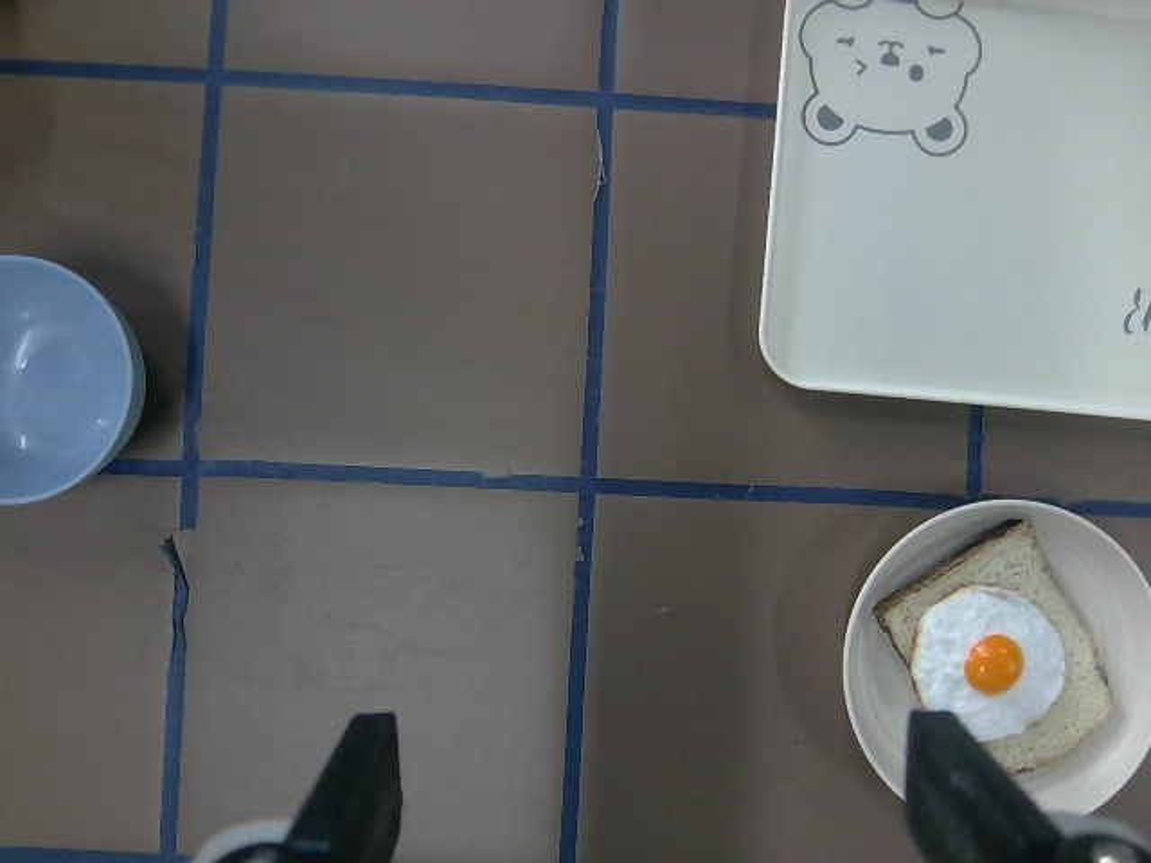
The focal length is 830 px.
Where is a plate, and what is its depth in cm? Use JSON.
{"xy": [882, 721], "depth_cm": 50.2}
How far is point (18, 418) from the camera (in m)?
0.490
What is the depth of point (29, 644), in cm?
49.6
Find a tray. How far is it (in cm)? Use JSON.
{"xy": [972, 236], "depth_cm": 51.9}
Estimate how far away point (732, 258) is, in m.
0.515
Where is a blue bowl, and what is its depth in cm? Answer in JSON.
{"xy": [45, 405], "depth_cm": 49.2}
